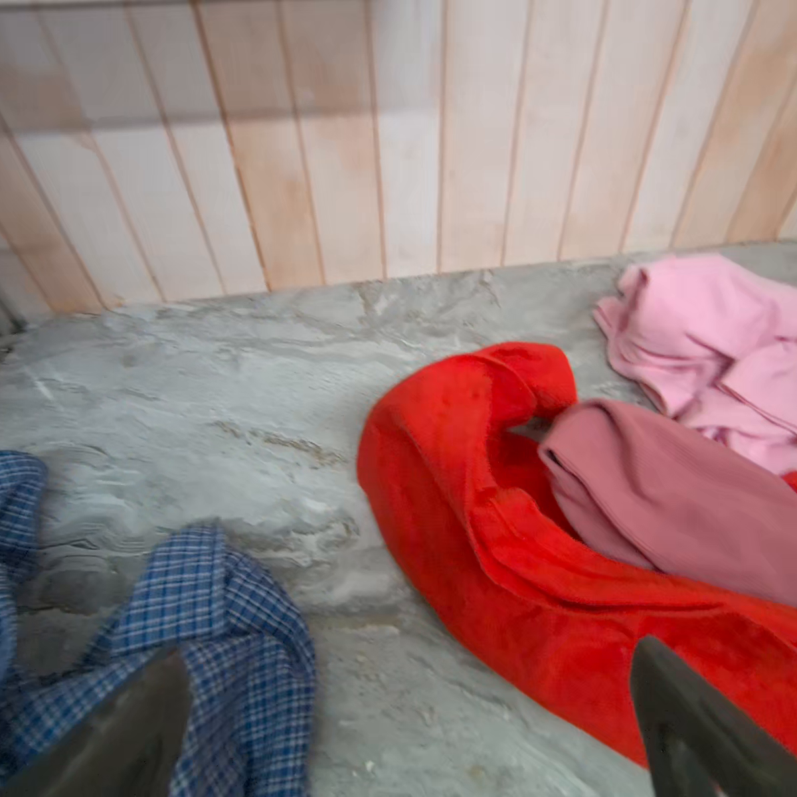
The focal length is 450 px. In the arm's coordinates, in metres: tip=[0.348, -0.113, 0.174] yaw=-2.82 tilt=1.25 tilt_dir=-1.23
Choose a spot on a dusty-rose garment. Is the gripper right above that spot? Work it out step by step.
Dusty-rose garment: at (671, 505)
Spot straight below the gripper: (420, 787)
Error right in the image ≈ 0.128 m
Error up in the image ≈ 0.093 m
Image right, in the arm's axes = (cos(yaw), sin(yaw)) = (cos(-2.82), sin(-2.82)) = (-0.949, -0.316)
Image up, in the arm's axes = (-sin(yaw), cos(yaw)) = (0.316, -0.949)
Move = error right · image right + error up · image up = 0.128 · (-0.949, -0.316) + 0.093 · (0.316, -0.949) = (-0.092, -0.129) m
Goal = tip + move = (0.348, -0.113) + (-0.092, -0.129) = (0.256, -0.242) m
Length of the move = √((-0.092)² + (-0.129)²) = 0.158 m
Lined up (within 0.02 m)? 0.158 ≥ 0.02, so no
